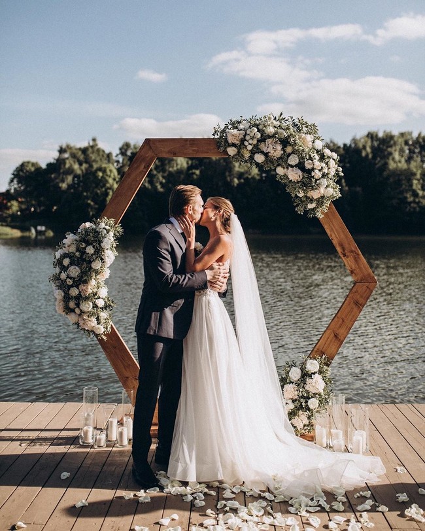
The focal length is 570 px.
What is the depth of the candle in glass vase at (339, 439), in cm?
488.7
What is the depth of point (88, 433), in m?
5.05
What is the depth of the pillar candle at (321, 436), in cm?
504.7
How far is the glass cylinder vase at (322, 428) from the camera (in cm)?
505.9
